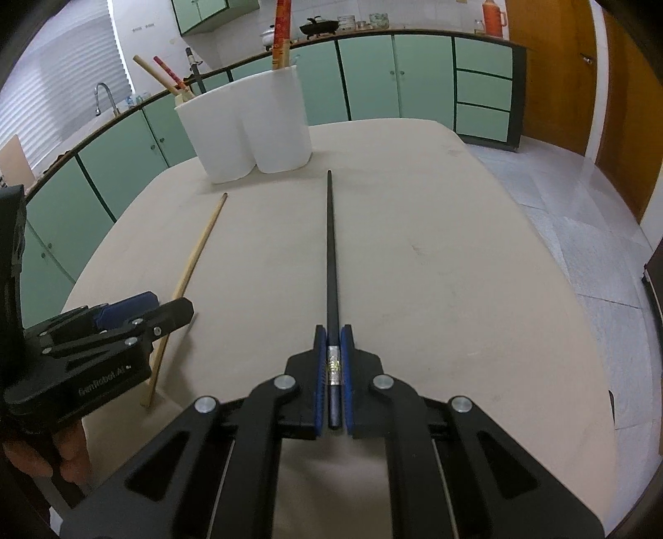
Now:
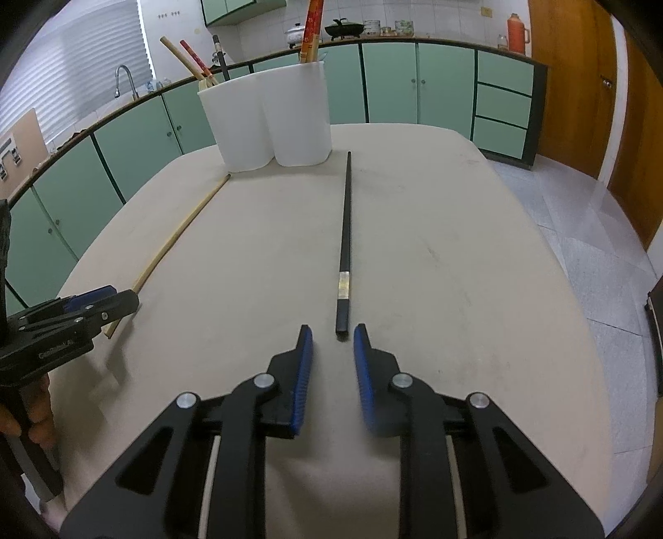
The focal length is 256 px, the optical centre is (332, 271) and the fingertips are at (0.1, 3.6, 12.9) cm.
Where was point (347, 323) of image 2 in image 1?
[338, 325]
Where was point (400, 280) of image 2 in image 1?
[388, 279]
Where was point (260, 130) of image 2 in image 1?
[239, 140]
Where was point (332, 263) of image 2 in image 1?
[319, 268]
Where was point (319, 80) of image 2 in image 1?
[293, 85]
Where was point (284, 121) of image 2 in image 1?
[261, 129]
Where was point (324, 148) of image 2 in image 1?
[305, 151]
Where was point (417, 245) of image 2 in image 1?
[403, 243]
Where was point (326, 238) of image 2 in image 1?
[312, 243]
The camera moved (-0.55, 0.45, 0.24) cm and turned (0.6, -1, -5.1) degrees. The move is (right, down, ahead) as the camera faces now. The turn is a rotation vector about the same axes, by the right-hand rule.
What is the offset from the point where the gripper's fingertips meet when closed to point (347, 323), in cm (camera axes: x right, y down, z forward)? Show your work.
In image 1: (338, 325)
Lens distortion: small
Corrected for the turn = (338, 325) rotated by (-0.6, 1, 5.1) degrees = (338, 328)
Disparity in x = 338 - 347 = -9 px, too small to triangulate
Depth ≈ 13.2 cm
Right of the camera = (x - centre x) × depth / focal length = (347 - 332) × 13.2 / 256 = 0.8 cm
Down from the camera = (y - centre y) × depth / focal length = (323 - 271) × 13.2 / 256 = 2.7 cm
Offset = (right, down, depth) - fingertips = (0.8, 2.7, 13.2) - (0.1, 3.6, 12.9) = (0.7, -0.9, 0.3) cm
Is that point where the fingertips would close? yes
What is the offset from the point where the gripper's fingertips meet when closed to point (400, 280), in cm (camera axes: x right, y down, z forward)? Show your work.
In image 1: (388, 279)
Lens distortion: small
Corrected for the turn = (388, 279) rotated by (-0.6, 1, 5.1) degrees = (392, 287)
Disparity in x = 392 - 400 = -8 px, too small to triangulate
Depth ≈ 15.0 cm
Right of the camera = (x - centre x) × depth / focal length = (400 - 332) × 15.0 / 256 = 4.0 cm
Down from the camera = (y - centre y) × depth / focal length = (280 - 271) × 15.0 / 256 = 0.5 cm
Offset = (right, down, depth) - fingertips = (4.0, 0.5, 15.0) - (0.1, 3.6, 12.9) = (3.9, -3.1, 2.1) cm
Is that point where the fingertips would close? no
